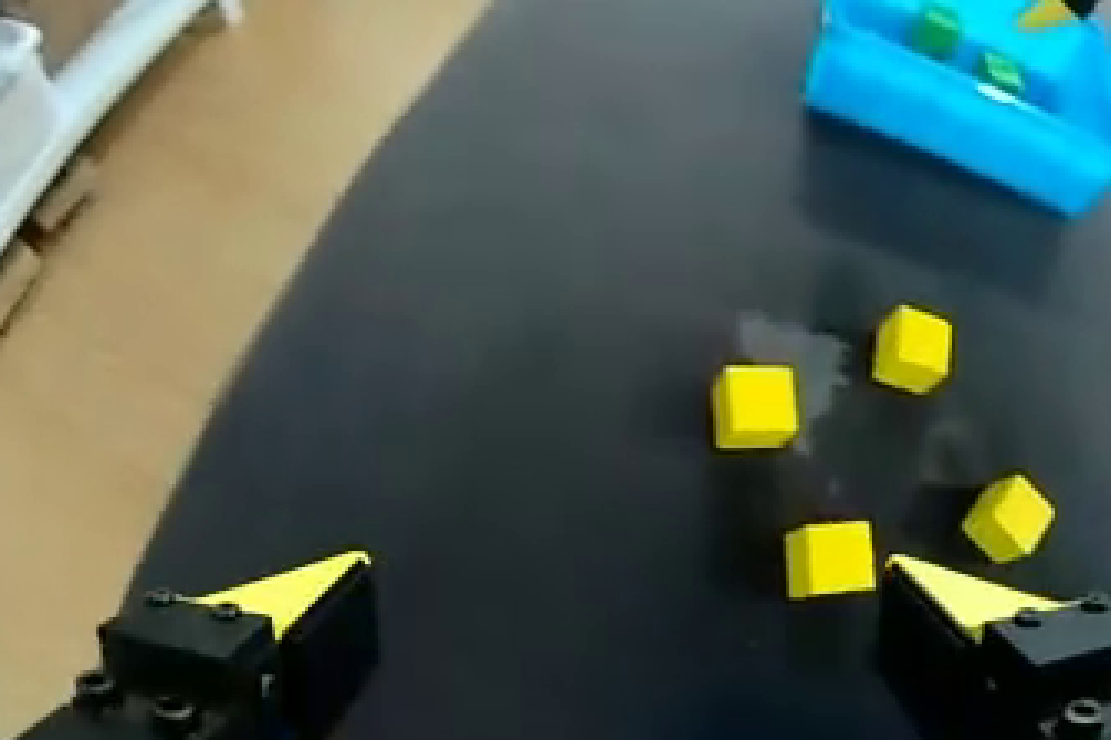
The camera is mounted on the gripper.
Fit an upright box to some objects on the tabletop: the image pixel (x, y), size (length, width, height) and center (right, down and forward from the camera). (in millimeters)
1. yellow cube: [827, 555], [34, 30, 29], [117, 88, 286] mm
2. yellow cube: [1013, 516], [38, 33, 30], [218, 81, 291] mm
3. yellow cube: [754, 406], [35, 33, 28], [90, 21, 312] mm
4. yellow cube: [913, 346], [37, 32, 30], [178, -5, 324] mm

